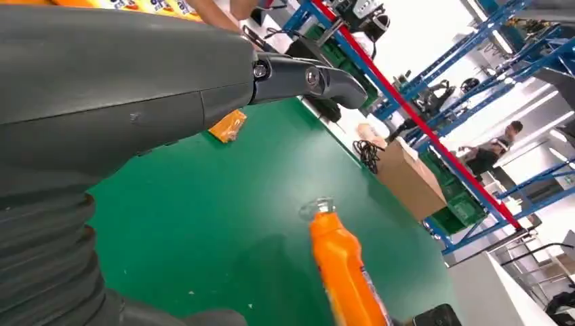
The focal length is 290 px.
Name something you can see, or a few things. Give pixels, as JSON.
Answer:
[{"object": "orange bottle", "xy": [345, 274]}]

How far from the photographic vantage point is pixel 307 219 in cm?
54.6

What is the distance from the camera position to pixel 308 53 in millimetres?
988
